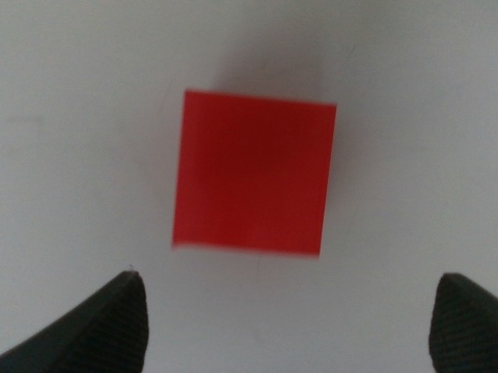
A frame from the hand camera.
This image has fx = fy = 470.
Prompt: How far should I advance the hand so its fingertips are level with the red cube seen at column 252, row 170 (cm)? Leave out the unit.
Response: 4.5

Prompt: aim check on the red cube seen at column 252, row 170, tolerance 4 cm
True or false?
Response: true

